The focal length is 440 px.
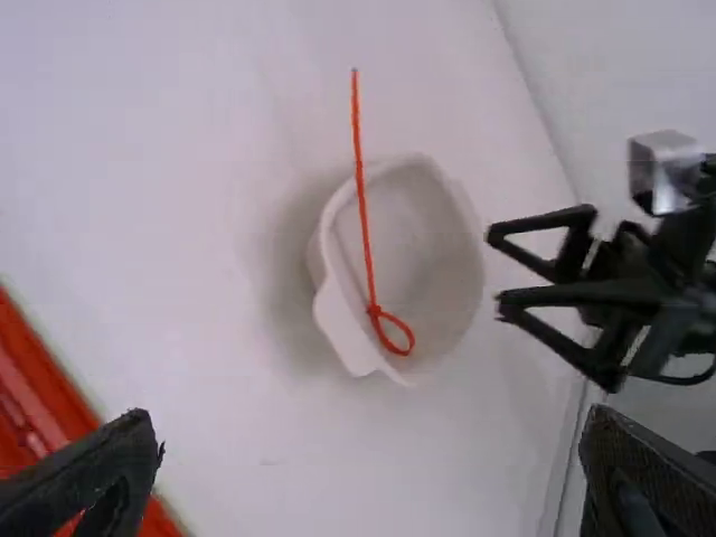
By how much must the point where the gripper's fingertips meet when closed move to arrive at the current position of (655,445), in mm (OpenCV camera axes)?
(48, -5, -22)

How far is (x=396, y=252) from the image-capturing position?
14.84 inches

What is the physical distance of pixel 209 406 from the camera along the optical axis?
22.6 cm

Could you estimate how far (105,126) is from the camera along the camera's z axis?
22.2cm

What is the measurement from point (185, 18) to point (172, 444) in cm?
25.5

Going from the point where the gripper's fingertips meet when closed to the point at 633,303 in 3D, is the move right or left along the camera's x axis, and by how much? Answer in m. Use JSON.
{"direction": "right", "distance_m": 0.136}

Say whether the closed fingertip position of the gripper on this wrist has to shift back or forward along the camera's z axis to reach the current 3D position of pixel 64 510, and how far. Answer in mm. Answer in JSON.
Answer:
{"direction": "back", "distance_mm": 28}

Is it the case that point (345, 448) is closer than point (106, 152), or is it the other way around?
point (106, 152)

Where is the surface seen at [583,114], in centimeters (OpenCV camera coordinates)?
(40.7, -29.9, 81.8)

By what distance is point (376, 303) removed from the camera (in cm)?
33.7

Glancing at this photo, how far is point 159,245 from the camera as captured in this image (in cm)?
22.8

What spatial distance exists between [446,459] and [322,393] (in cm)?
14.7

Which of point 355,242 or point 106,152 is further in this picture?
point 355,242

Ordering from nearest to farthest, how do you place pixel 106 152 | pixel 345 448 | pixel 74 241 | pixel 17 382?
pixel 17 382 < pixel 74 241 < pixel 106 152 < pixel 345 448

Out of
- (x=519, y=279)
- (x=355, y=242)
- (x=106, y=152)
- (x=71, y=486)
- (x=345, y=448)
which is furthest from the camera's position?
(x=519, y=279)

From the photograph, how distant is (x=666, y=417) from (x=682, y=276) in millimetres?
972

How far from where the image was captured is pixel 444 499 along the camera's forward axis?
1.146 ft

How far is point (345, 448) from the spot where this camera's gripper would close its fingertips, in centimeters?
20.8

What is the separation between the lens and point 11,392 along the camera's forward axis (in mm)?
159

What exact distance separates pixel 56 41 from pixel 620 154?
2.888ft

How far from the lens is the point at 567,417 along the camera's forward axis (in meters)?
0.563

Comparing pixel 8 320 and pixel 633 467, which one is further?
pixel 8 320

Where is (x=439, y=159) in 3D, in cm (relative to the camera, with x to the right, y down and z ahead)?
(7.9, -12.5, 48.3)

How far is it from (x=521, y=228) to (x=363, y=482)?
0.211 metres

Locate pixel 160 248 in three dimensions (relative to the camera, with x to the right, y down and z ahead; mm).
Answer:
(-108, -12, 227)

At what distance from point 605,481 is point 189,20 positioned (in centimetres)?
32.4

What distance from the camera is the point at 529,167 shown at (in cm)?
71.7
